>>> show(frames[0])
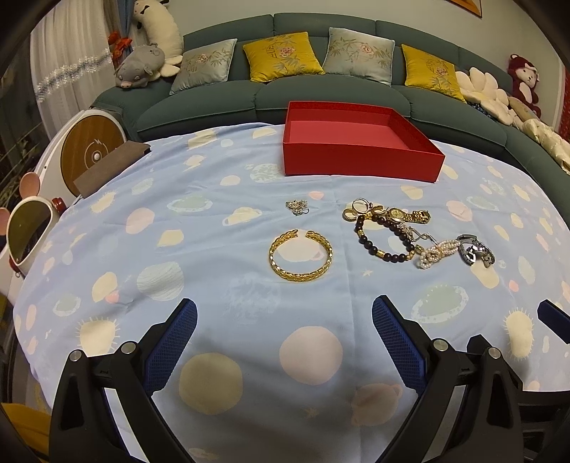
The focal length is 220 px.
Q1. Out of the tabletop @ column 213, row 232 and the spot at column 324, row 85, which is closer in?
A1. Of the tabletop @ column 213, row 232 and the spot at column 324, row 85, the lower depth value goes to the tabletop @ column 213, row 232.

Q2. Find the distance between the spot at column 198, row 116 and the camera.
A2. The distance between the lens and the spot at column 198, row 116 is 0.855 m.

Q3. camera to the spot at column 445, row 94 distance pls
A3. The range from the camera to the spot at column 445, row 94 is 0.828 m.

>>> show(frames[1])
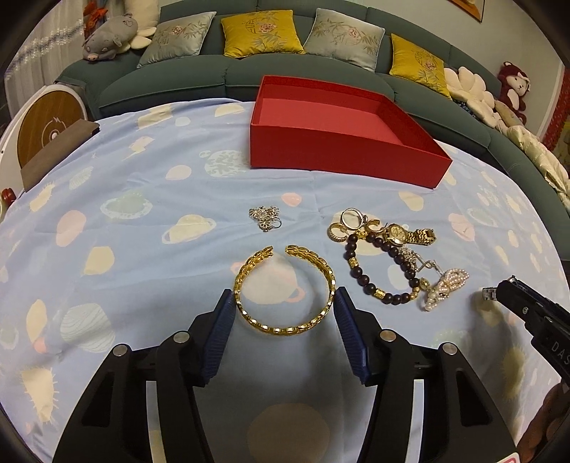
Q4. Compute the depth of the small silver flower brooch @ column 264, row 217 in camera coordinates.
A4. Measured from the camera, the small silver flower brooch @ column 264, row 217 is 0.179 m away.

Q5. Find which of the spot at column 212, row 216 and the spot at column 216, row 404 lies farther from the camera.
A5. Ranking the spot at column 212, row 216 and the spot at column 216, row 404 by depth, the farther comes out as the spot at column 212, row 216.

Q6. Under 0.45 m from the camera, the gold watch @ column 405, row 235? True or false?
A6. True

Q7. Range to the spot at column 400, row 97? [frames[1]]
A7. The spot at column 400, row 97 has a depth from the camera of 0.702 m.

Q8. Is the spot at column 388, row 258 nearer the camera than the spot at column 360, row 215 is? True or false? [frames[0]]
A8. True

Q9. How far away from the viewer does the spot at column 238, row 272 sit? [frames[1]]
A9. The range from the camera to the spot at column 238, row 272 is 0.138 m.

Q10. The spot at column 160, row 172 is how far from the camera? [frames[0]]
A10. Looking through the camera, the spot at column 160, row 172 is about 0.340 m away.

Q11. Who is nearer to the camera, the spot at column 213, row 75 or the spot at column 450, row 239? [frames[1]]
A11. Looking at the spot at column 213, row 75 and the spot at column 450, row 239, the camera sits closer to the spot at column 450, row 239.

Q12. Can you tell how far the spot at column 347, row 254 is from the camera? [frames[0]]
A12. Measured from the camera, the spot at column 347, row 254 is 0.204 m away.

